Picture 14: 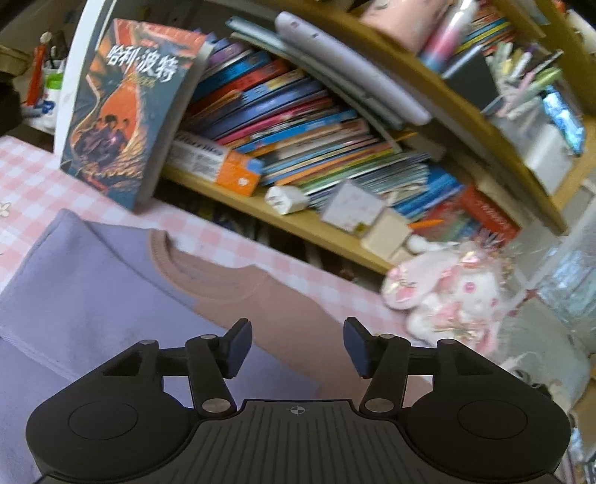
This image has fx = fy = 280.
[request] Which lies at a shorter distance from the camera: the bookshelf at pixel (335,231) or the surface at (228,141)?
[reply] The surface at (228,141).
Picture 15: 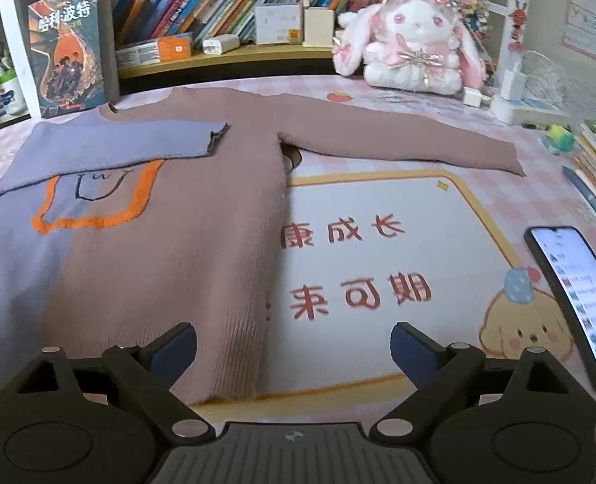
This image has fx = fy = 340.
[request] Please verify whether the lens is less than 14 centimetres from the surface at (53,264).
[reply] No.
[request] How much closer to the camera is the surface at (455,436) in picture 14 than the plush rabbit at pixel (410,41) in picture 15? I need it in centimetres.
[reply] 39.7 centimetres.
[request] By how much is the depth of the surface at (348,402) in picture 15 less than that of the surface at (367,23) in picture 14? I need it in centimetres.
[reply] 5.5 centimetres.
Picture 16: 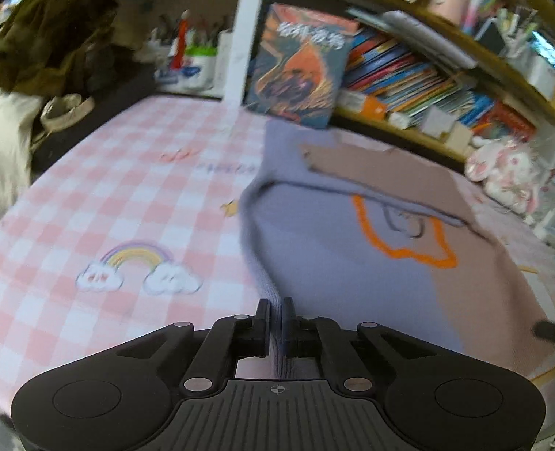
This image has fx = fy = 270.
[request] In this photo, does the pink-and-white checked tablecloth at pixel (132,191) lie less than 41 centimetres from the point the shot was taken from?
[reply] Yes.
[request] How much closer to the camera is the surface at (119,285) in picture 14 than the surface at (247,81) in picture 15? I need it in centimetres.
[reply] 30.2 centimetres.
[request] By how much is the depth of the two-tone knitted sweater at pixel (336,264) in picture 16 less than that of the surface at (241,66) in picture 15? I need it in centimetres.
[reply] 31.9 centimetres.
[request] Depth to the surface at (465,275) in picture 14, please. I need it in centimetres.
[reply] Approx. 36.6 centimetres.
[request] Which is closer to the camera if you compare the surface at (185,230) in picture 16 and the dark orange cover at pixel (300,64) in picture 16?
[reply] The surface at (185,230) in picture 16.
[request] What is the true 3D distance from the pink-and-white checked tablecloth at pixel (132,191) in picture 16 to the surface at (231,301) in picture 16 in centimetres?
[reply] Approx. 16.7 centimetres.
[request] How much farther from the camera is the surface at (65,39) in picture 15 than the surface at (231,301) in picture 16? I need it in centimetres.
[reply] 21.5 centimetres.
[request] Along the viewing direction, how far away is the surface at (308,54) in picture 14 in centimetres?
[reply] Approx. 27.7 centimetres.
